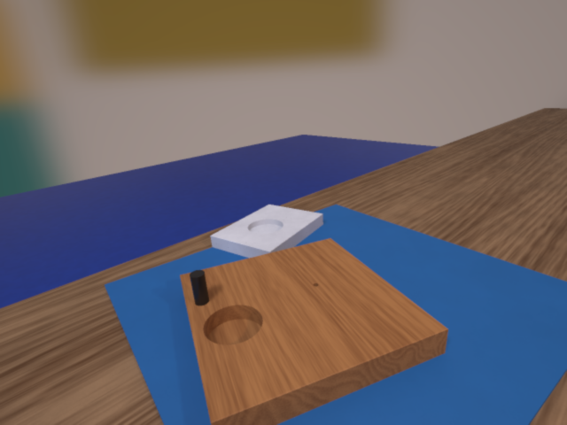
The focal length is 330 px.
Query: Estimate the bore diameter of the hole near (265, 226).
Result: 42 mm
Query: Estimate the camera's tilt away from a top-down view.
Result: 69°
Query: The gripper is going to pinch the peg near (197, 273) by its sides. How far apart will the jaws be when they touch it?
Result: 11 mm
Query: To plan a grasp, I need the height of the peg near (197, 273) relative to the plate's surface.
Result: 24 mm
